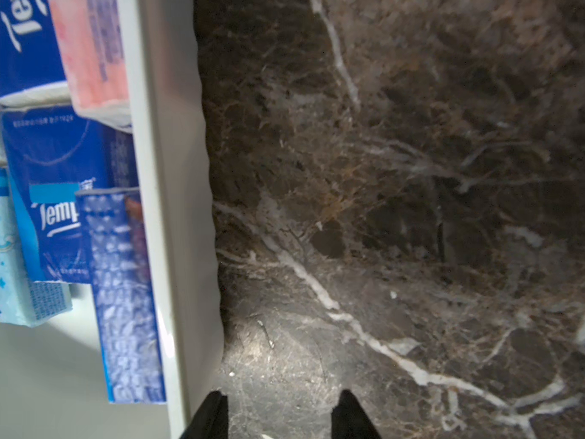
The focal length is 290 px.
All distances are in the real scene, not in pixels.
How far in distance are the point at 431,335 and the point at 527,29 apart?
0.401 ft

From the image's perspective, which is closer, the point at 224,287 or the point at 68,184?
the point at 68,184

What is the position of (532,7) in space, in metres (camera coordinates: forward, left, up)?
(0.119, -0.090, 0.074)

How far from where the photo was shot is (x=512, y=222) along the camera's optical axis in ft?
0.42

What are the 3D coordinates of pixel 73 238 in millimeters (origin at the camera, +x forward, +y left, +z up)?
(118, 95, -8)

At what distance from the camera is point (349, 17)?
0.13 m

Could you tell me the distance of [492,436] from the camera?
5.40 inches

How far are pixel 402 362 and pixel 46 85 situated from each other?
192 mm

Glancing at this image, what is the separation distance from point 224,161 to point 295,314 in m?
0.08

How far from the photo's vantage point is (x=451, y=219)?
130 mm

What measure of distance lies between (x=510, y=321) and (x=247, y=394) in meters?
0.13

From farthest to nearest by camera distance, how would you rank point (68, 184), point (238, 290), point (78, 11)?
point (238, 290)
point (68, 184)
point (78, 11)

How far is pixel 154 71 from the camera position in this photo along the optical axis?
7.7cm

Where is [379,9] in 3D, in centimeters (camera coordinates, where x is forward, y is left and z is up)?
(12.6, -3.5, 8.0)

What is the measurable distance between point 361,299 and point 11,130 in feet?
0.56

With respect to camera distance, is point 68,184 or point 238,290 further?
point 238,290

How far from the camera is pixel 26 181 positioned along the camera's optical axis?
0.12 metres

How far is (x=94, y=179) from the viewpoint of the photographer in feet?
0.37

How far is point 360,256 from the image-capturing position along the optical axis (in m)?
0.14

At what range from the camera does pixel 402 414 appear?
0.14 meters

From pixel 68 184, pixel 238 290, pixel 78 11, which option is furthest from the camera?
pixel 238 290

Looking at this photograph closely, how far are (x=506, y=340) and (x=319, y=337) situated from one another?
0.275 ft

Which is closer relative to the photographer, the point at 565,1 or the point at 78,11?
the point at 78,11
